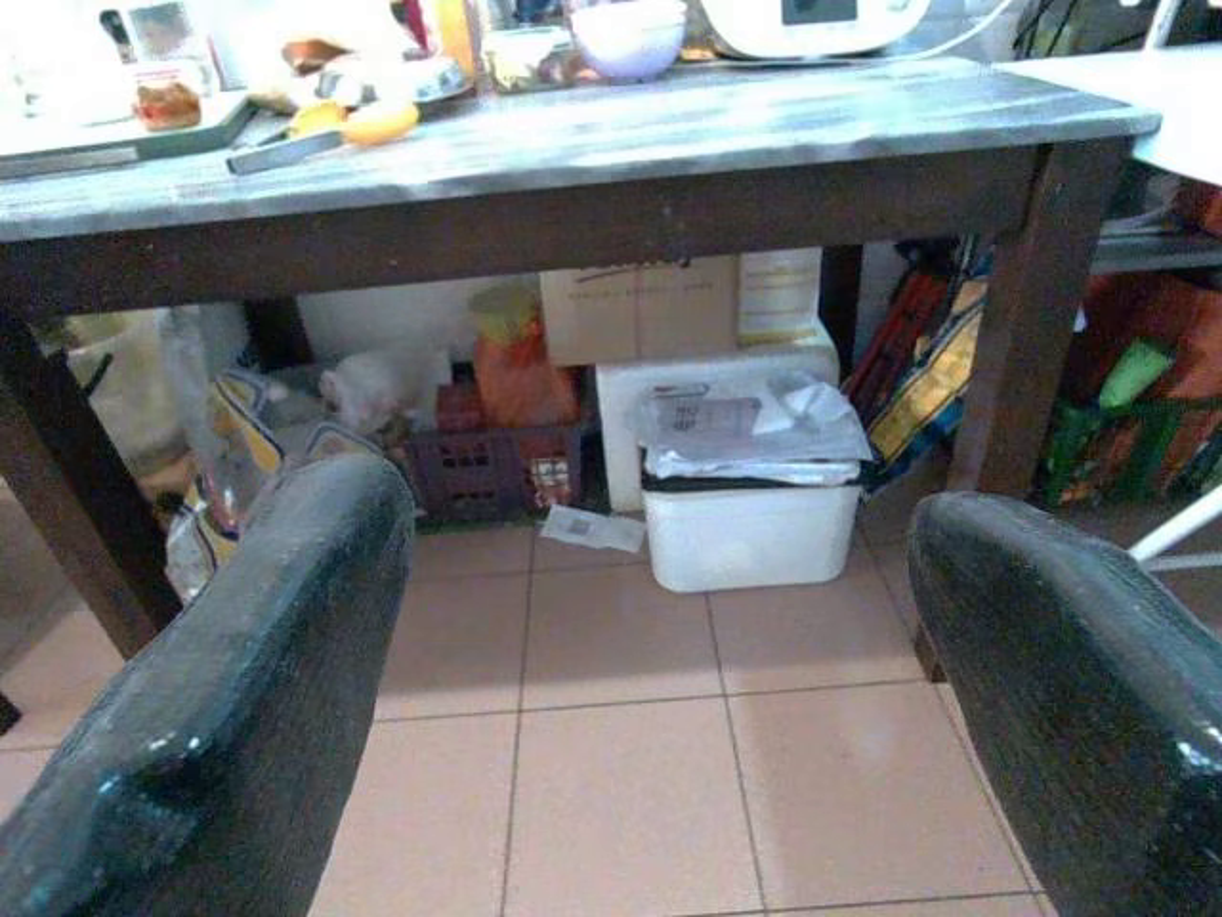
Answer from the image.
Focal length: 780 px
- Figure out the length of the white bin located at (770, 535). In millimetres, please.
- About 286mm.
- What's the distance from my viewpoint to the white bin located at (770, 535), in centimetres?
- About 109.4cm.
